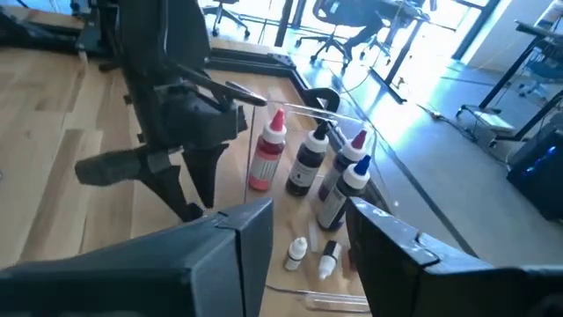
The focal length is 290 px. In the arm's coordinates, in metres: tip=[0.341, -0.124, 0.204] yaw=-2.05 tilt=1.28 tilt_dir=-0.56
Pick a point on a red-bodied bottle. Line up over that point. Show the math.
Red-bodied bottle: pixel (270, 143)
Spot straight below the gripper: below the image
Gap right in the image ≈ -0.001 m
Gap up in the image ≈ 0.219 m
Image right, in the arm's axes = (cos(yaw), sin(yaw)) = (cos(-2.05), sin(-2.05)) = (-0.461, -0.887)
Image up, in the arm's axes = (-sin(yaw), cos(yaw)) = (0.887, -0.461)
Move = gap right × image right + gap up × image up = -0.001 × (-0.461, -0.887) + 0.219 × (0.887, -0.461) = (0.195, -0.100) m
Target = tip + move = (0.341, -0.124) + (0.195, -0.100) = (0.536, -0.224) m
Distance to move = √(0.195² + (-0.100)²) = 0.219 m
Lined up before the move (within 0.02 m)? 0.219 ≥ 0.02, so no
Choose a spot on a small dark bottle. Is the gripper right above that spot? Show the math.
Small dark bottle: pixel (311, 153)
Spot straight below the gripper: below the image
Gap right in the image ≈ 0.053 m
Gap up in the image ≈ 0.218 m
Image right, in the arm's axes = (cos(yaw), sin(yaw)) = (cos(-2.05), sin(-2.05)) = (-0.461, -0.887)
Image up, in the arm's axes = (-sin(yaw), cos(yaw)) = (0.887, -0.461)
Move = gap right × image right + gap up × image up = 0.053 × (-0.461, -0.887) + 0.218 × (0.887, -0.461) = (0.169, -0.148) m
Target = tip + move = (0.341, -0.124) + (0.169, -0.148) = (0.510, -0.272) m
Distance to move = √(0.169² + (-0.148)²) = 0.225 m
Lined up (within 0.02 m)? 0.225 ≥ 0.02, so no
